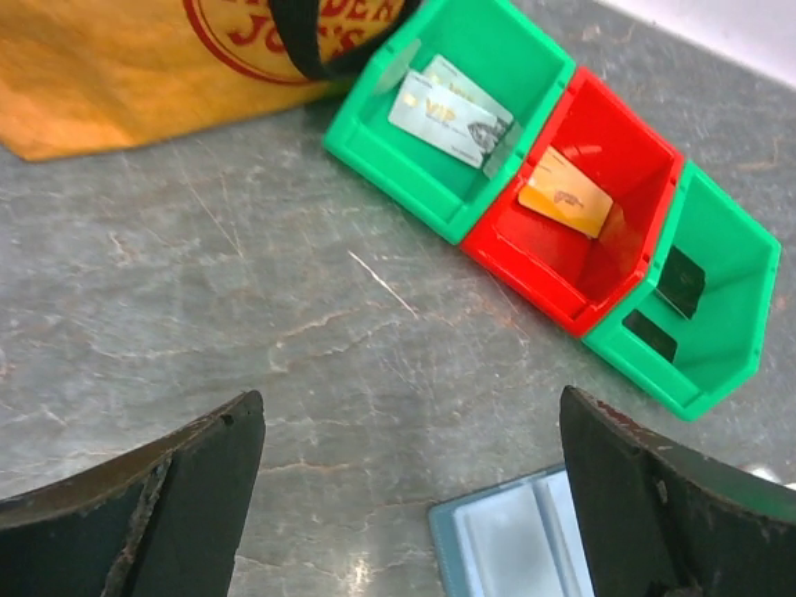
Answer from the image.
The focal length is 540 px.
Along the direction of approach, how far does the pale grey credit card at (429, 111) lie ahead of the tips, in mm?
approximately 349mm
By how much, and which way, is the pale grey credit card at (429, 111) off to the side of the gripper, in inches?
right by 0.5in
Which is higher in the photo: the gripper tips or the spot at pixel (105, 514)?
the gripper tips
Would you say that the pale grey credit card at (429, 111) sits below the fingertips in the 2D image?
no
